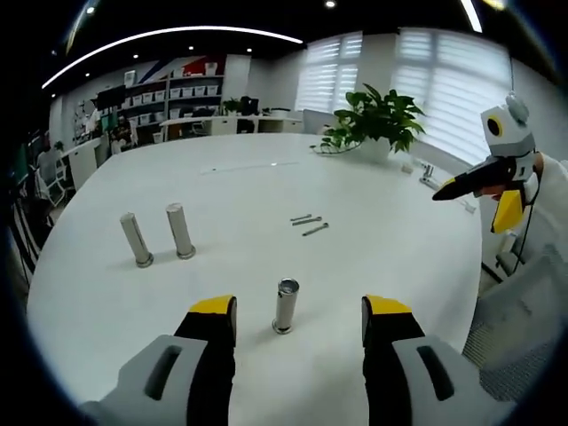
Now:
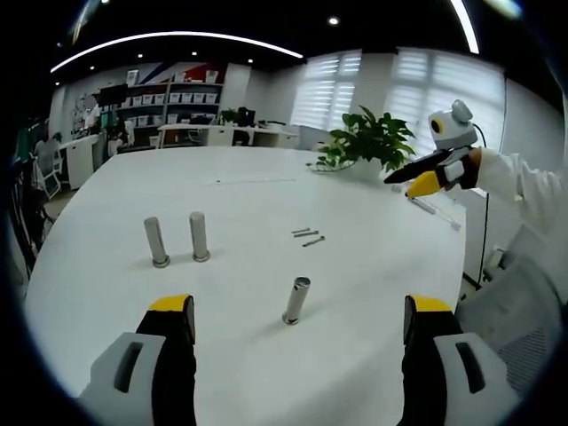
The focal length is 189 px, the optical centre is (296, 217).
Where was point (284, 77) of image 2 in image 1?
[285, 64]
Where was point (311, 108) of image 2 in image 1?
[315, 93]
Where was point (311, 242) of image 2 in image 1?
[313, 230]
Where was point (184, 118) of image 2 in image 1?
[186, 112]
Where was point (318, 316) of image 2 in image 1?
[315, 321]
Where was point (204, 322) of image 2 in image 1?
hidden
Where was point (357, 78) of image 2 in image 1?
[359, 60]
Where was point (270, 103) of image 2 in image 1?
[273, 90]
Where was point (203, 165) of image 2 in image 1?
[201, 155]
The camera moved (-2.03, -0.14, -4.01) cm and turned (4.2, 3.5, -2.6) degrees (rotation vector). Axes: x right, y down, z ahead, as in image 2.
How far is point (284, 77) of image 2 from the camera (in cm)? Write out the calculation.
Same point in image 1: (285, 64)
Lens distortion: too large to triangulate
Depth by eye ≈ 392.1 cm
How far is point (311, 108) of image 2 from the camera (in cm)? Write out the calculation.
Same point in image 1: (315, 93)
Lens distortion: too large to triangulate
Depth by eye ≈ 334.3 cm
